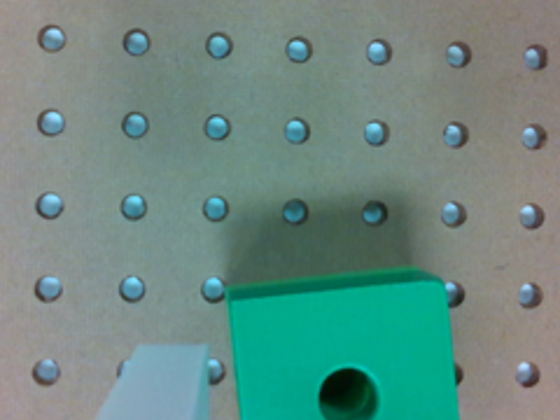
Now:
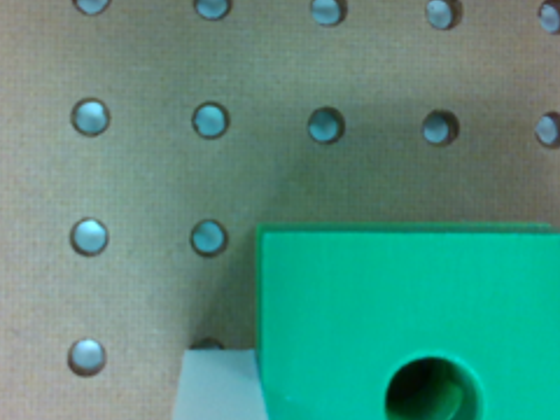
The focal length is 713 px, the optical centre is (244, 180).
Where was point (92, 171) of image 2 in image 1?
[134, 244]
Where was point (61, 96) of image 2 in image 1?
[114, 193]
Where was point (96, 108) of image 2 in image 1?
[137, 200]
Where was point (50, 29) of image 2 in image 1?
[107, 148]
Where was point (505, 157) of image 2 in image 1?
[420, 233]
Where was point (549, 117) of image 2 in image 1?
[452, 205]
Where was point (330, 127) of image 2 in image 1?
[299, 211]
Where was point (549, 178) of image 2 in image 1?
[451, 248]
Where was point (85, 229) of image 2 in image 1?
[129, 283]
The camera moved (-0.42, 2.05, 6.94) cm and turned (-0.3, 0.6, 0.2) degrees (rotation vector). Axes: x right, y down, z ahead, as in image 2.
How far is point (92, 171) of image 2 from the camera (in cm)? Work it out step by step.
In image 1: (134, 244)
Lens distortion: small
With the camera's turn undone = (134, 244) rotated by (0.3, -0.6, -0.2) degrees = (127, 241)
Parallax in y = 241 - 171 = 70 px
Pixels from centre = 241 - 180 = 61 px
Depth = (focal length * move down - pixels from centre * move ahead) / parallax = (713 * 2.05 - 61 * 6.94) / 70 = (1461.65 - 423.34) / 70 = 1038.31 / 70 = 14.8 cm
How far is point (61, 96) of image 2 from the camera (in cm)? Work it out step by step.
In image 1: (114, 193)
Lens distortion: small
With the camera's turn undone = (114, 193) rotated by (0.3, -0.6, -0.2) degrees = (106, 190)
Parallax in y = 190 - 96 = 94 px
Pixels from centre = 190 - 180 = 10 px
Depth = (focal length * move down - pixels from centre * move ahead) / parallax = (713 * 2.05 - 10 * 6.94) / 94 = (1461.65 - 69.4) / 94 = 1392.25 / 94 = 14.8 cm
